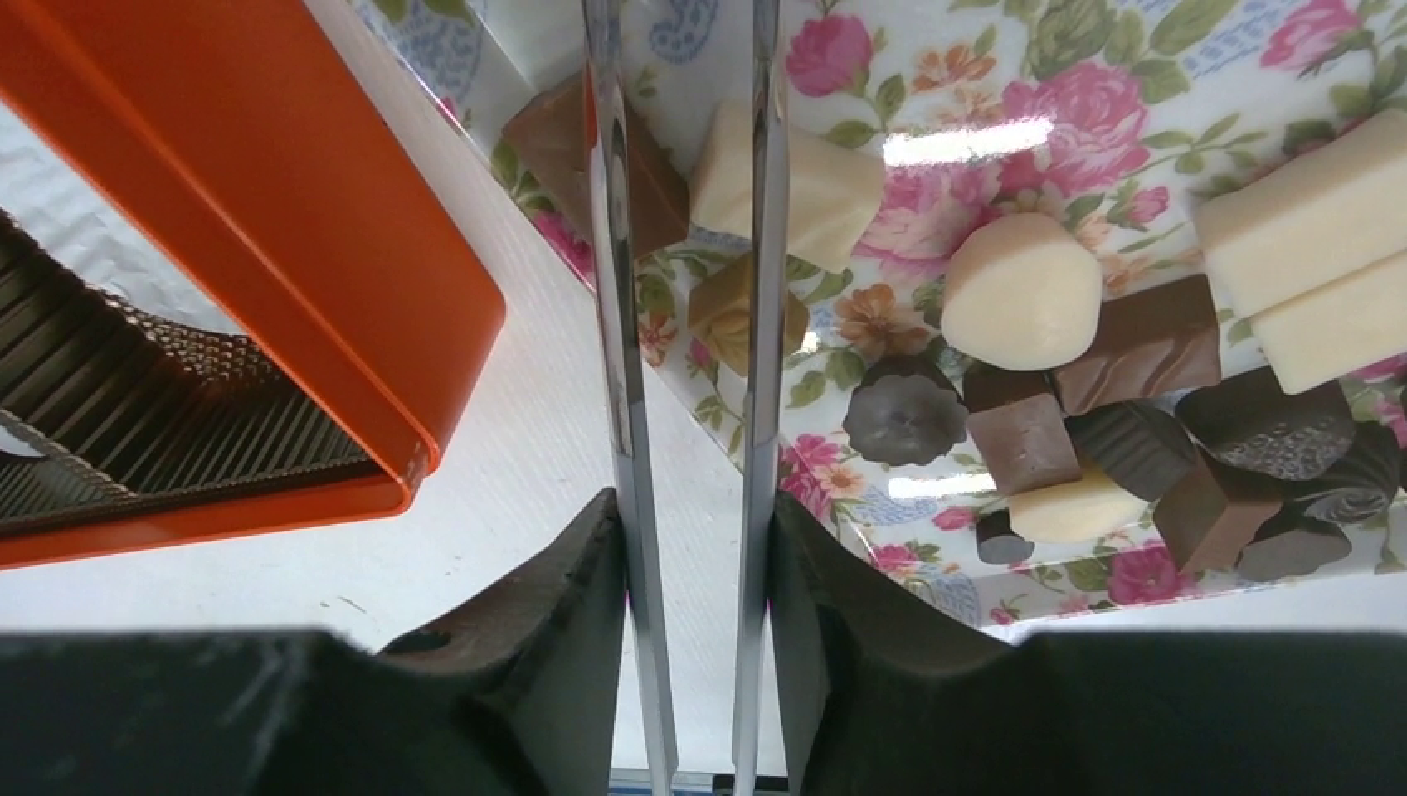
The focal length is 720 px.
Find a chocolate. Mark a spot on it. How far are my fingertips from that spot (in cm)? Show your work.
Where the fingertips would meet: pixel (698, 490), depth ~ 14.9 cm
Chocolate: pixel (1150, 357), depth ~ 15.4 cm
Forward = object depth - fingertip depth = 15.4 - 14.9 = 0.5 cm
Right of the fingertips ~ 9.8 cm
Down from the fingertips ~ -2.8 cm
Straight-line distance = sqrt(forward**2 + right**2 + down**2) = sqrt(0.5**2 + 9.8**2 + (-2.8)**2) = 10.2 cm
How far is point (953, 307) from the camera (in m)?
0.145
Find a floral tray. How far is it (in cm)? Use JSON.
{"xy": [1180, 92], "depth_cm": 12.7}
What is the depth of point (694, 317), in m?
0.167
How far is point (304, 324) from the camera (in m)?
0.126
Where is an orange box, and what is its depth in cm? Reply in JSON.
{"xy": [198, 103], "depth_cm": 11.1}
